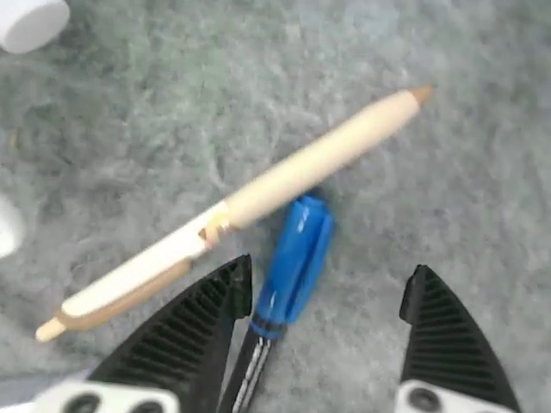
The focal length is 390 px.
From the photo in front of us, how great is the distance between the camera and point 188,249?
12.4 centimetres

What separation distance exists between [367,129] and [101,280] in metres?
0.098

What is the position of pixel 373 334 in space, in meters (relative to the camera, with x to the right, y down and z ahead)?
(0.031, 0.044, 0.134)

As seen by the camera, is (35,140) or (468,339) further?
(35,140)

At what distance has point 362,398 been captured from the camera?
0.457 feet

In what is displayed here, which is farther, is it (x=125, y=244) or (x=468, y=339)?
(x=125, y=244)

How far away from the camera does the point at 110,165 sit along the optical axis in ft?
0.403

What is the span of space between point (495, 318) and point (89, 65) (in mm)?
154

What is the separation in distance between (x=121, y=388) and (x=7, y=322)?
0.084 metres

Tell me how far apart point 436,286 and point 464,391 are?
3.7cm

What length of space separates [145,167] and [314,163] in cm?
5.3

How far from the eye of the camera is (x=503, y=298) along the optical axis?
132mm

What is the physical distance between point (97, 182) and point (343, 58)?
0.086 meters

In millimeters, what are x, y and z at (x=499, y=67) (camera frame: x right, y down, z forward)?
(66, -42, 118)

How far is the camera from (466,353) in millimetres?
87

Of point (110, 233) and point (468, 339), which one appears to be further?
point (110, 233)

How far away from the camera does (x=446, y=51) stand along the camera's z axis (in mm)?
117

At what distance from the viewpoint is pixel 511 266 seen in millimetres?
130

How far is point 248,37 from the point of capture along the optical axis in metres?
0.115

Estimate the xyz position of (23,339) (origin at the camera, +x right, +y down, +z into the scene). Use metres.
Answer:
(-0.089, 0.045, 0.133)

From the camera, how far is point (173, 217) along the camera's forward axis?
125 millimetres
